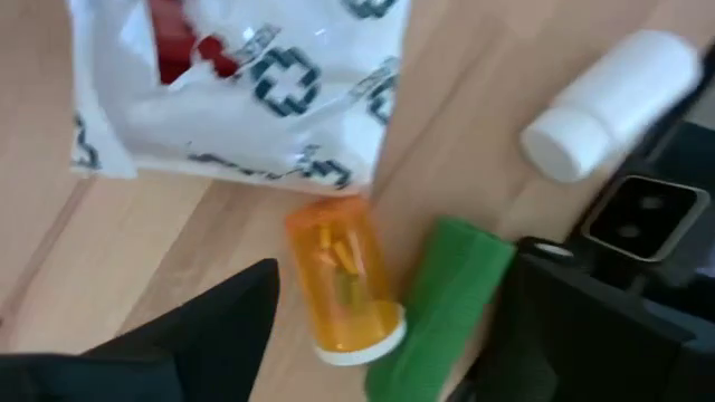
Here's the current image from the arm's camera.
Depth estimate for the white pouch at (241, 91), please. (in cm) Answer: 12.9
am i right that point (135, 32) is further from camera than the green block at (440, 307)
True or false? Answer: false
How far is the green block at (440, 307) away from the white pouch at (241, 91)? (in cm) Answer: 13.0
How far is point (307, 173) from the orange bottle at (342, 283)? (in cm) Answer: 5.0
